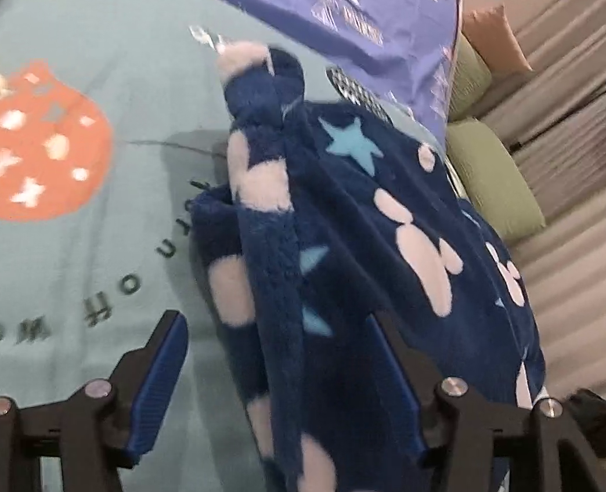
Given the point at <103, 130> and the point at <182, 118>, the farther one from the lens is the point at <182, 118>.
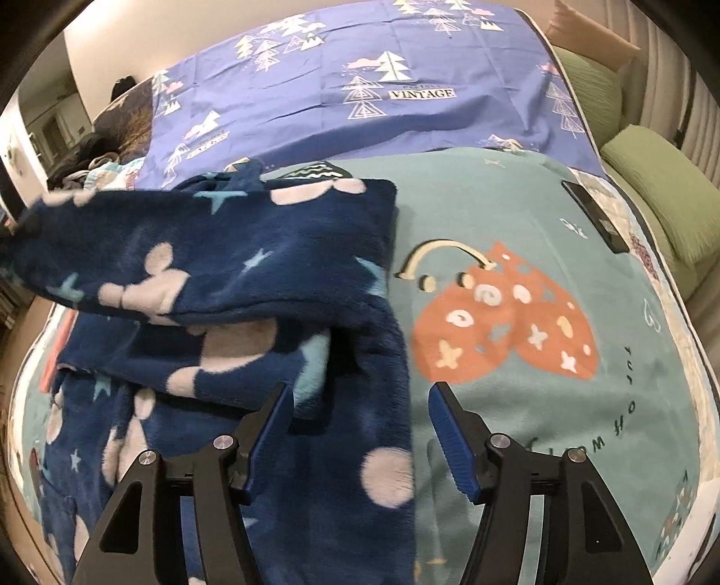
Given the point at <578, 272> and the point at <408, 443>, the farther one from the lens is the point at <578, 272>.
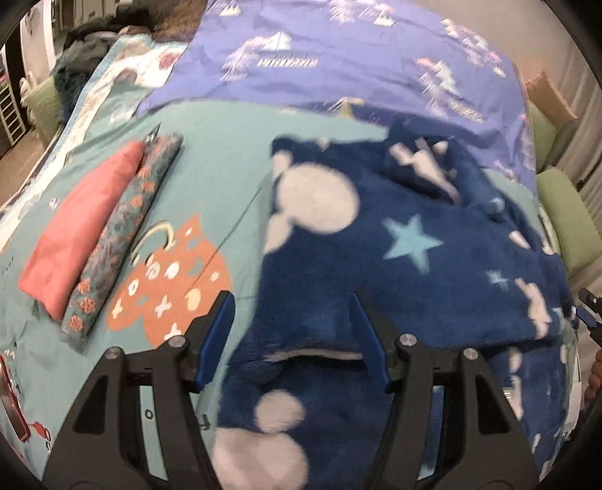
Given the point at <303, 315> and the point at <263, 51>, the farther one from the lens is the point at <263, 51>.
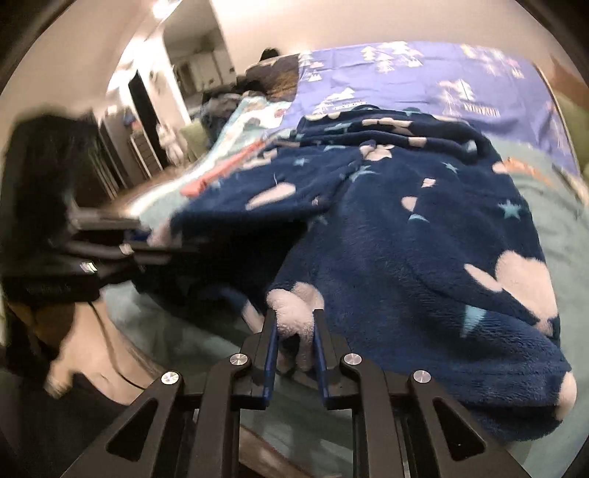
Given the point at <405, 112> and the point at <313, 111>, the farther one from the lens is the point at <313, 111>.
